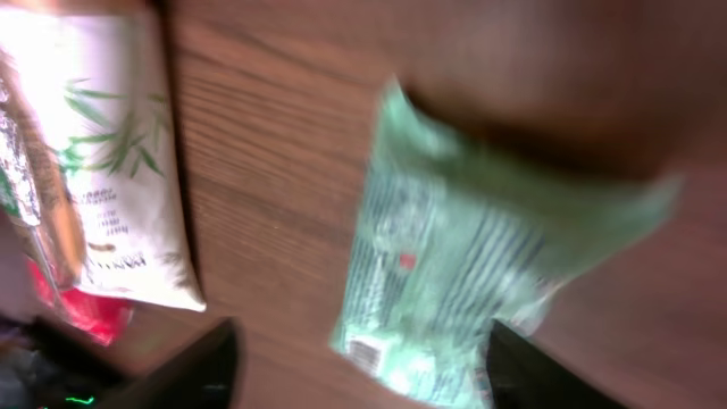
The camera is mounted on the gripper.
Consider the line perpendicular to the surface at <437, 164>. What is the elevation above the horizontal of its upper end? 41 deg
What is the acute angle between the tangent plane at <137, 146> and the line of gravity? 2 deg
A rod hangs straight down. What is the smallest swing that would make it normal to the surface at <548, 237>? 21 deg
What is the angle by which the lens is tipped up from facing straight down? 38 deg
